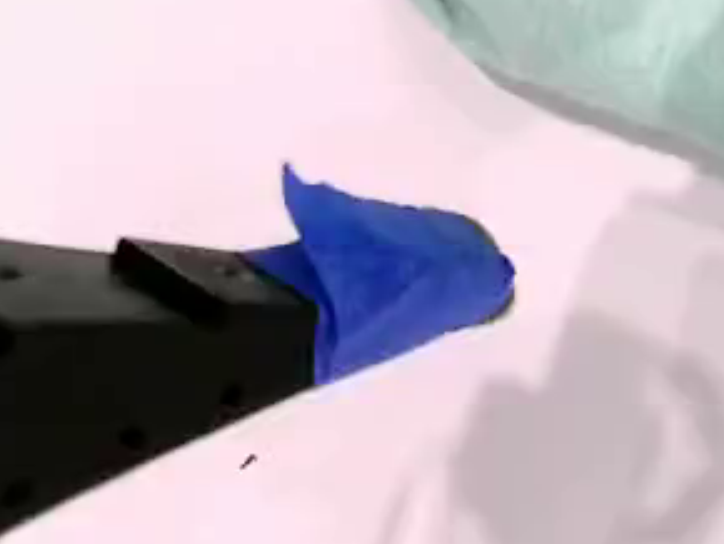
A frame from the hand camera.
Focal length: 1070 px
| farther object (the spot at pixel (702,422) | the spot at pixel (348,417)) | The spot at pixel (348,417) |
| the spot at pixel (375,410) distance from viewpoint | 0.21 metres |
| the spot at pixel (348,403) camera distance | 0.22 metres |
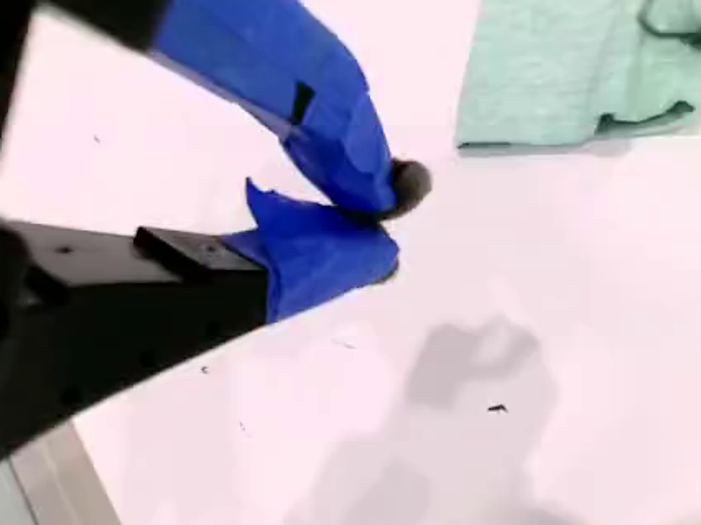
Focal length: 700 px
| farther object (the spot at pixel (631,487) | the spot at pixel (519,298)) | The spot at pixel (519,298) |
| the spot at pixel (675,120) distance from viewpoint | 0.16 metres |
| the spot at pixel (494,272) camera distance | 0.19 metres |
